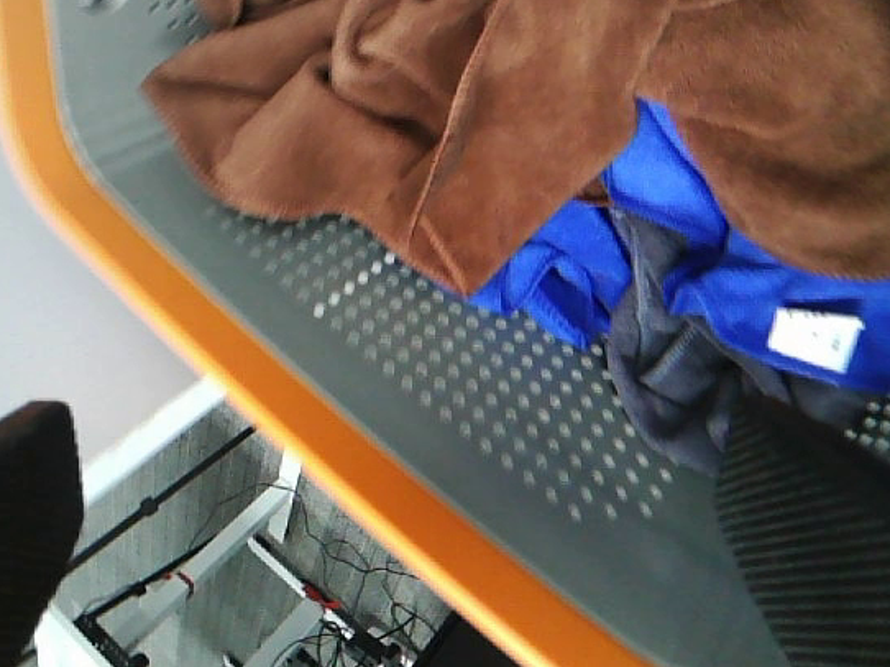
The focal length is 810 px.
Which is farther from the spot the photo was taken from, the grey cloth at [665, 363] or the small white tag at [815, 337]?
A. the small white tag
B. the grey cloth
B.
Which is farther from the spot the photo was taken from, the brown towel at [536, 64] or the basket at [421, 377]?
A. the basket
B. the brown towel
A.
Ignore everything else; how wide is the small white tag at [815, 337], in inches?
0.7 in
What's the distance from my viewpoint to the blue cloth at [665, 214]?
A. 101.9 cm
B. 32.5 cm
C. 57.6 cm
B.
